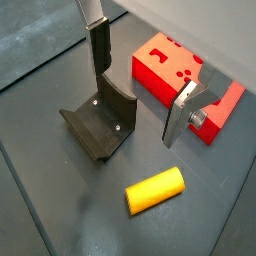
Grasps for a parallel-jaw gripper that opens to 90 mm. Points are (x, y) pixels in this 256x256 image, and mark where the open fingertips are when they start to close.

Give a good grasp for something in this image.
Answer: [[148, 173], [161, 212]]

